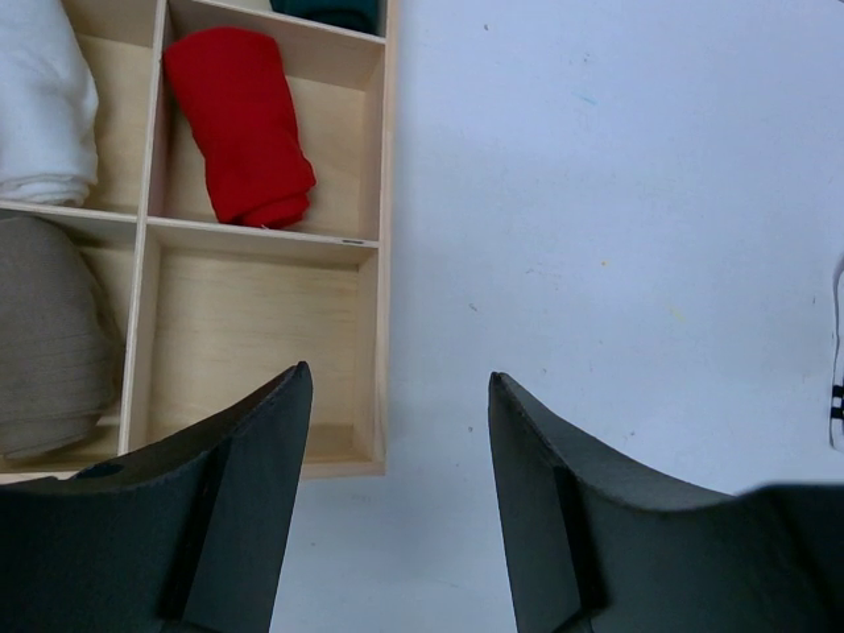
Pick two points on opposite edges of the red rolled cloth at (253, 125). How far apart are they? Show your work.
Physical size ≈ 5.2 cm
Endpoints: (195, 142), (296, 114)
Size in pixels = sqrt((296 - 195)^2 + (142 - 114)^2) = 105 px
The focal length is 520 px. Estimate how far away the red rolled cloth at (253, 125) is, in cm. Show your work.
Depth = focal length * physical size / size in pixels = 520 * 5.2 / 105 = 25.8 cm
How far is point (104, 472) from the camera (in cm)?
7.3
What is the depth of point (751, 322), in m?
0.402
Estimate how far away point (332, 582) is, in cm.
28.1
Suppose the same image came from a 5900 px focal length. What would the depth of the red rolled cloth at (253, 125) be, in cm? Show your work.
Depth = focal length * physical size / size in pixels = 5900 * 5.2 / 105 = 292.2 cm
